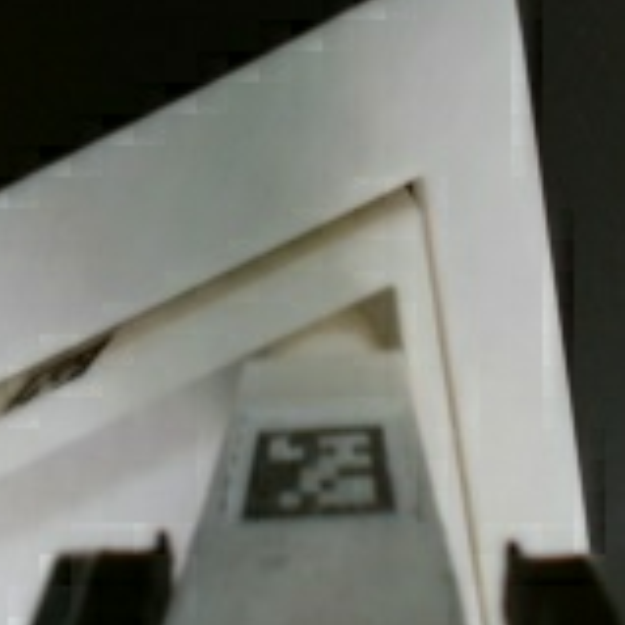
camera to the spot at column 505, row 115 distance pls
About 112 mm from the camera.
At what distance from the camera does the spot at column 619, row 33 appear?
137 mm from the camera.
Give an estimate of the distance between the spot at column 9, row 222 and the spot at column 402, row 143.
Roughly 75 mm.
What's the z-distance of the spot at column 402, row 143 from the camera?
It's roughly 113 mm from the lens.
